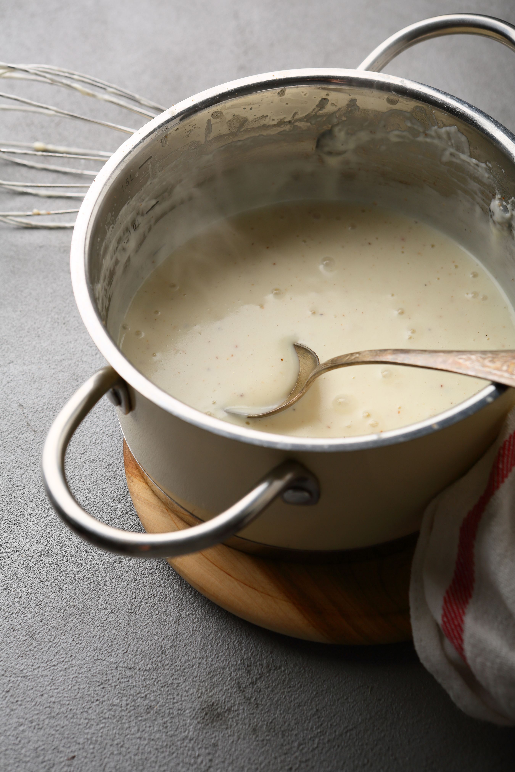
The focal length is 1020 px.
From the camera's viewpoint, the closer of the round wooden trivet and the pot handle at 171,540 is the pot handle.
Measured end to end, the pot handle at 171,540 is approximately ninety-eight millimetres.
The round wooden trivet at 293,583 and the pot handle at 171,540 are one hundred six millimetres apart.
